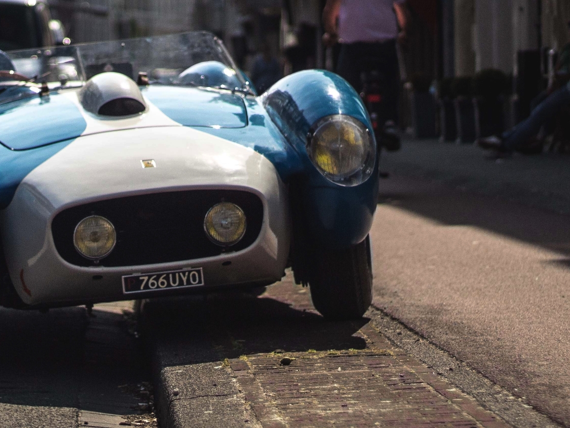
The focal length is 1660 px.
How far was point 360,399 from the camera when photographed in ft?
15.1

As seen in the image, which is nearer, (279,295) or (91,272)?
(91,272)

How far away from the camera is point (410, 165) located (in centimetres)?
1640

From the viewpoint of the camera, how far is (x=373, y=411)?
14.6 ft

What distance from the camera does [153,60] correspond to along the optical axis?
7464mm

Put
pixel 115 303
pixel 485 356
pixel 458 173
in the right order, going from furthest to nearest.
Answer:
pixel 458 173, pixel 115 303, pixel 485 356

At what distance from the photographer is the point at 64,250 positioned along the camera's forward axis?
18.3ft

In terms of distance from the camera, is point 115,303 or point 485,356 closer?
point 485,356

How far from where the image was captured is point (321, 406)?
4.54 metres

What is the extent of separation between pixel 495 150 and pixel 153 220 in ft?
34.8

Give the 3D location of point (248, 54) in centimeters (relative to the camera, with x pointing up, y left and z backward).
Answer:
(714, 163, -7403)

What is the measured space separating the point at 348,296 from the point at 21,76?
6.69 feet

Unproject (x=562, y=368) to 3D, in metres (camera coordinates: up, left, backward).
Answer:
(-0.47, -0.84, -5.15)

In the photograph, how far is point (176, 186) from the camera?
5.62 metres

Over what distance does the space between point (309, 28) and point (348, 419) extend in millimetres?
39381

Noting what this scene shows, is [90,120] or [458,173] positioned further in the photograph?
[458,173]

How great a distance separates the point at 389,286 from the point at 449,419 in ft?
10.0

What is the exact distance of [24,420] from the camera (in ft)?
16.5

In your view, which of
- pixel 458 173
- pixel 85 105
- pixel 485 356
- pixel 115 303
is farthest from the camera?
pixel 458 173

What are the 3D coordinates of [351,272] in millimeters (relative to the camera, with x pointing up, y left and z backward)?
(-213, -242, -6132)

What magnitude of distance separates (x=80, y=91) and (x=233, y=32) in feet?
240

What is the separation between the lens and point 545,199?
11268 mm

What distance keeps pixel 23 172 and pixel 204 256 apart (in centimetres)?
70
